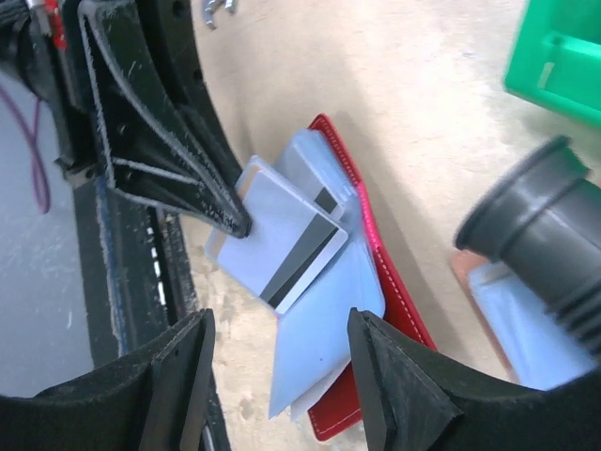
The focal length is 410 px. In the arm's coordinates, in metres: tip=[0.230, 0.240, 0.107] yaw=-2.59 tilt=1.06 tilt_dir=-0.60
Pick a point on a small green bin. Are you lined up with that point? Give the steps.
Small green bin: at (582, 79)
Spot straight below the gripper: (341, 325)
Error right in the image ~ 0.099 m
Error up in the image ~ 0.090 m
Image right, in the arm's axes = (cos(yaw), sin(yaw)) = (cos(-2.59), sin(-2.59)) = (-0.852, -0.524)
Image up, in the arm's axes = (-sin(yaw), cos(yaw)) = (0.524, -0.852)
Move = error right * image right + error up * image up = 0.099 * (-0.852, -0.524) + 0.090 * (0.524, -0.852) = (-0.037, -0.129) m
Target = tip + move = (0.230, 0.240) + (-0.037, -0.129) = (0.193, 0.111) m
Length of the move = sqrt((-0.037)**2 + (-0.129)**2) = 0.134 m
Lined up (within 0.02 m)? 0.134 >= 0.02, so no
